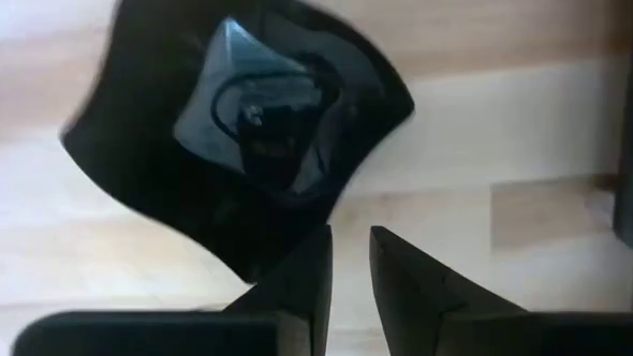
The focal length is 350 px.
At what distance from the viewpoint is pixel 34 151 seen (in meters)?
0.167

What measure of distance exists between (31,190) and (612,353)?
0.221 meters

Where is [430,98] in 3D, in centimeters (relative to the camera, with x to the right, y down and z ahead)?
(4.4, -3.1, 13.6)

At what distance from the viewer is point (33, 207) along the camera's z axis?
17.7 centimetres

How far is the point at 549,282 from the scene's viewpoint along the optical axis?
0.505 feet

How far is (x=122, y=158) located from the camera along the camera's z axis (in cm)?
14.7

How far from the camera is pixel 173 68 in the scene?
0.134 metres

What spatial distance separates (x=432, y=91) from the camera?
0.135 metres

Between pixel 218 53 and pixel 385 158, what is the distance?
0.252ft

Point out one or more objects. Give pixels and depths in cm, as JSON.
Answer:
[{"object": "glossy black square mini plate", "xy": [243, 124], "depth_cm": 13.7}]

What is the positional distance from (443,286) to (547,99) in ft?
0.334

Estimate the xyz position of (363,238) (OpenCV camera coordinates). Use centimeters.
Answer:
(2.1, 2.7, 15.9)

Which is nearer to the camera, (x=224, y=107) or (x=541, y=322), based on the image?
(x=541, y=322)

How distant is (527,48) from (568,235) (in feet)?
0.260

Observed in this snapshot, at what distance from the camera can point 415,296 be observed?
0.229ft

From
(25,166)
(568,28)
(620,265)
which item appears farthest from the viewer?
(25,166)

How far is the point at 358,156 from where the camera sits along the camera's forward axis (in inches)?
5.53

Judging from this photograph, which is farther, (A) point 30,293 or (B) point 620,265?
(A) point 30,293
